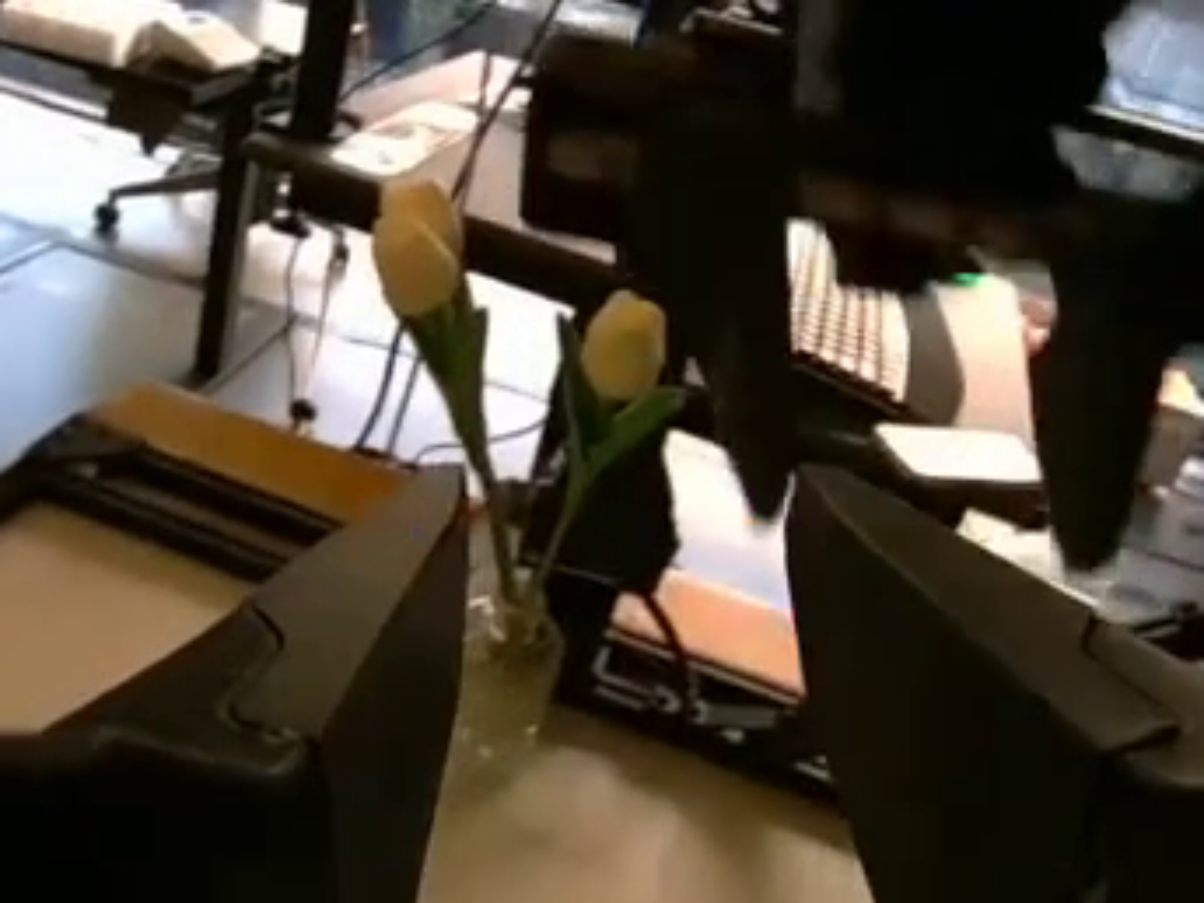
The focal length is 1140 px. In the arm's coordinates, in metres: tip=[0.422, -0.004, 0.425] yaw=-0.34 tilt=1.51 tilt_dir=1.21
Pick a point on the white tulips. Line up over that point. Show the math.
White tulips: at (421, 246)
Going straight down, the gripper lands: below the image
Gap right in the image ≈ -0.017 m
Gap up in the image ≈ 0.368 m
Image right, in the arm's axes = (cos(yaw), sin(yaw)) = (cos(-0.34), sin(-0.34)) = (0.943, -0.333)
Image up, in the arm's axes = (-sin(yaw), cos(yaw)) = (0.333, 0.943)
Move = gap right × image right + gap up × image up = -0.017 × (0.943, -0.333) + 0.368 × (0.333, 0.943) = (0.107, 0.353) m
Goal = tip + move = (0.422, -0.004) + (0.107, 0.353) = (0.529, 0.349) m
Distance to move = √(0.107² + 0.353²) = 0.369 m
Lined up already (within 0.02 m)? 0.369 ≥ 0.02, so no
